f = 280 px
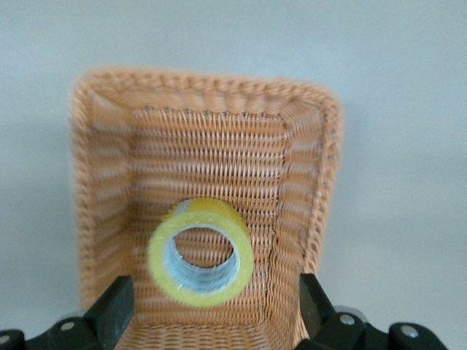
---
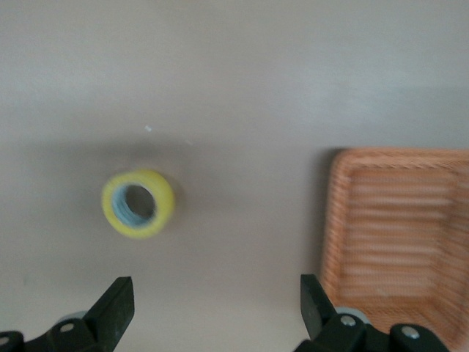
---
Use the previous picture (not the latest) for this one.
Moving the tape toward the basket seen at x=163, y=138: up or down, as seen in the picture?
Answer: up
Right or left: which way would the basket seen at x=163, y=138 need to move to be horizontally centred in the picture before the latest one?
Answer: right
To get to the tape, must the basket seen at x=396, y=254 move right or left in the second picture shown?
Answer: left
